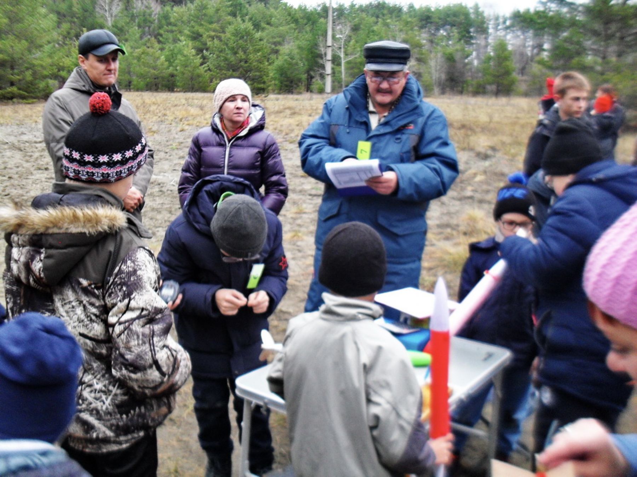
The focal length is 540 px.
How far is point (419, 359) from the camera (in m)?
1.876
